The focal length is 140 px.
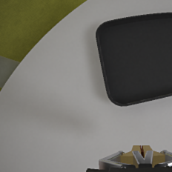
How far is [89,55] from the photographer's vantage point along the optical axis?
8.97 inches

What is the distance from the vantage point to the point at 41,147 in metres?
0.244

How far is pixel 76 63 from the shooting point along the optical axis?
233 mm

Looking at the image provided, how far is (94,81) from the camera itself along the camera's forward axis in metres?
0.221

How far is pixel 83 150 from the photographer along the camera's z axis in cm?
21.9

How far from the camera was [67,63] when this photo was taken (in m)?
0.238

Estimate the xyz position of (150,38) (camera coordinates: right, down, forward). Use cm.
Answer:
(10.0, -8.1, 19.8)

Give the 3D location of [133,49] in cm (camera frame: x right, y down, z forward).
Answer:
(7.3, -6.0, 20.5)

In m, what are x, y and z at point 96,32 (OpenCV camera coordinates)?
(0.013, -0.083, 0.208)

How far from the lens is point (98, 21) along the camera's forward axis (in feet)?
0.754

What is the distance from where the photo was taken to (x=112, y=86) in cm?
20.9

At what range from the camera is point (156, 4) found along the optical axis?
0.663ft
